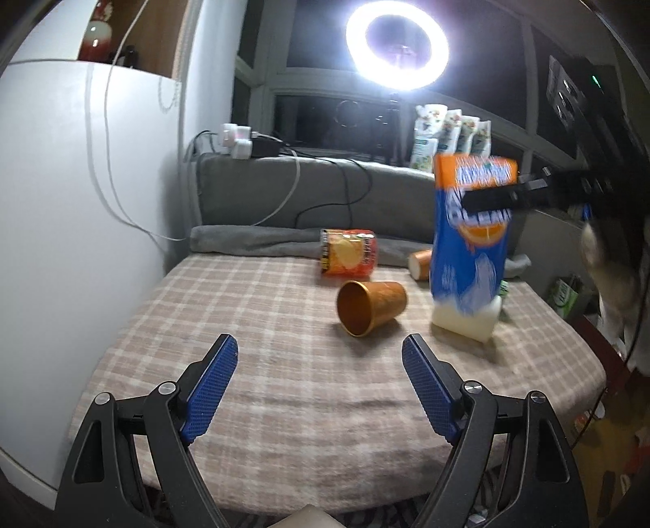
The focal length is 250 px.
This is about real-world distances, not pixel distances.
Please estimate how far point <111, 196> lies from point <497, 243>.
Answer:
The distance is about 0.487 m.
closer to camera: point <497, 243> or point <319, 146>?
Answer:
Going with point <497, 243>.
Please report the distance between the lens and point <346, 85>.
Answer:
Maybe 0.977 m.
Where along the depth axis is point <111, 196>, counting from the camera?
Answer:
Close to 0.280 m.
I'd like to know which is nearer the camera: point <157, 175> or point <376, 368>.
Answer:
That would be point <376, 368>.
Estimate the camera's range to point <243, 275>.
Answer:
Somewhere near 0.430 m.
